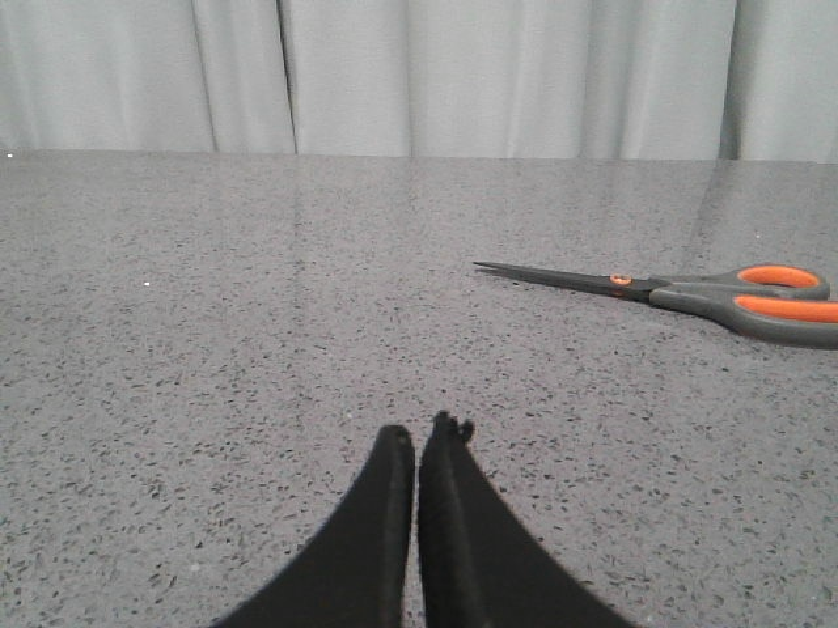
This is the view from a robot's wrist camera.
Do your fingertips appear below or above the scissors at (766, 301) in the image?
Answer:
Below
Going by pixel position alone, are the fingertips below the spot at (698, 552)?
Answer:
No
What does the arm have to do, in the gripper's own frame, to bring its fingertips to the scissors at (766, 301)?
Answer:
Right by 6.8 inches; down by 1.8 inches; forward by 7.7 inches
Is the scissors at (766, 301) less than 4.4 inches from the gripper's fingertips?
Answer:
No
